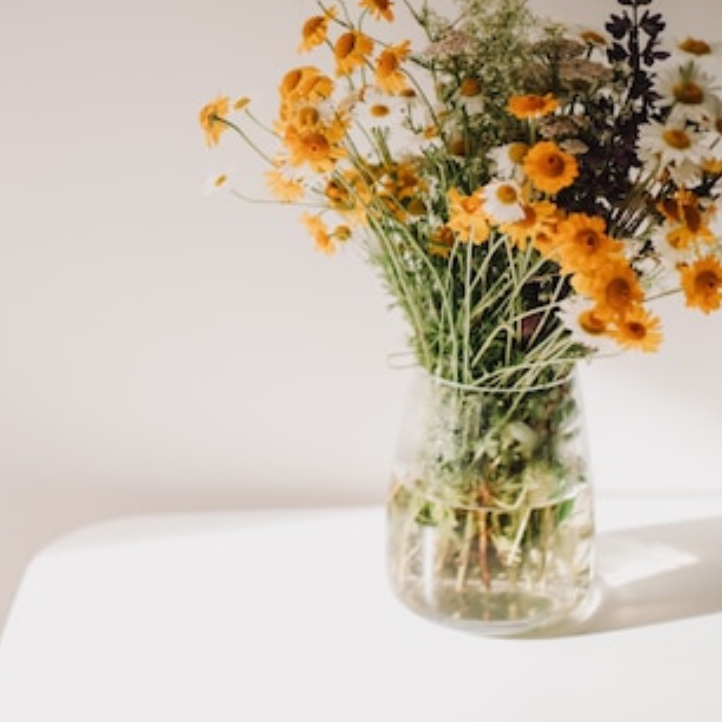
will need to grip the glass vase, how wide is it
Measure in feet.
approx. 0.4 ft

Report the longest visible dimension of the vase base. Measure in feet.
approx. 0.4 ft

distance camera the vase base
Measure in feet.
approx. 4.2 ft

